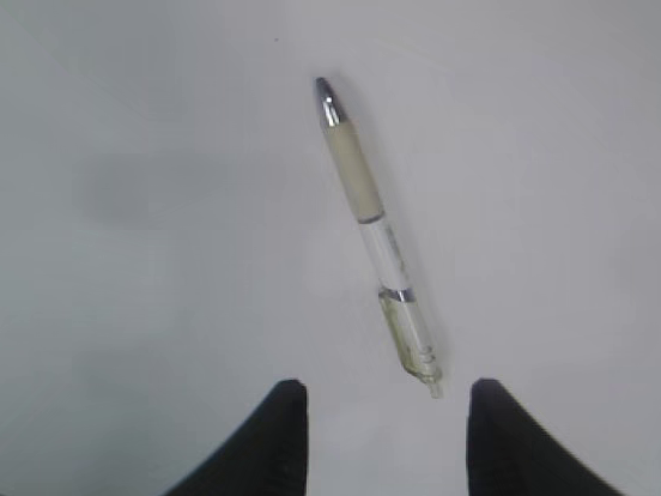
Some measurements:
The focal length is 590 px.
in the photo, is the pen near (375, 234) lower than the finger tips no
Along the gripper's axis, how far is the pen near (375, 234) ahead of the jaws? approx. 12.1 centimetres
